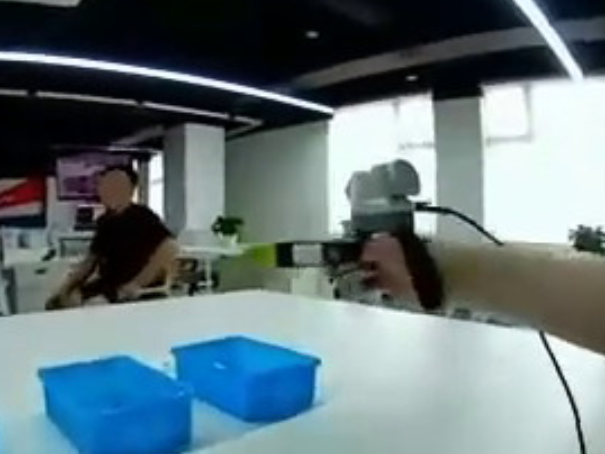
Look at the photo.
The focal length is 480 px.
the point at [82, 223] or the point at [588, 261] nearer to camera
Tell me briefly.

The point at [588, 261] is the nearer one.

Quick one: depth of the point at [30, 57], in centimeters? Tell me briefly.

323.7 cm or so.

distance camera the point at [338, 315]
Use centimeters. Tell me briefly.

About 113.3 cm from the camera.

farther from camera: the point at [172, 327] or the point at [482, 279]? Tell me briefly.

The farther one is the point at [172, 327].

How much distance separates the camera from the point at [527, 133], in centimeters? Tell me briefly.

The camera is 443.3 cm from the point at [527, 133].

How far apart are the point at [482, 279] and the point at [30, 57] in real space, point to point, in centimeters? Tell me briefly.

approx 394.5 cm

